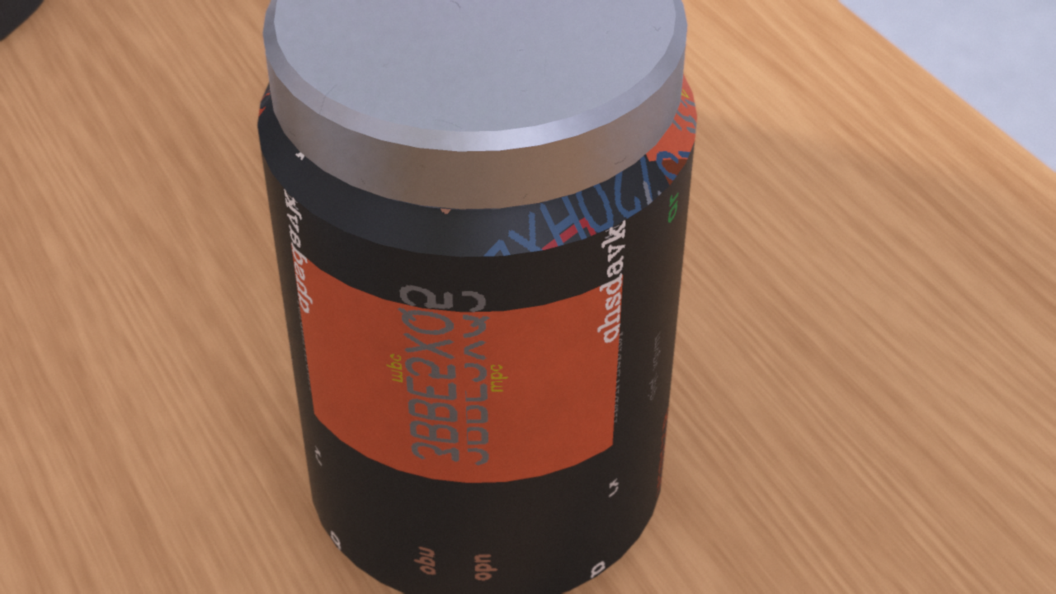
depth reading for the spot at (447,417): 26.3 cm
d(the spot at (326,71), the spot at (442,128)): 2.3 cm
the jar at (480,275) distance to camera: 24.0 cm
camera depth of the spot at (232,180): 40.1 cm
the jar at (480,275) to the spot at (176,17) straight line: 24.7 cm
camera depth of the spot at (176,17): 45.4 cm
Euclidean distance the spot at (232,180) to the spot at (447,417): 16.0 cm
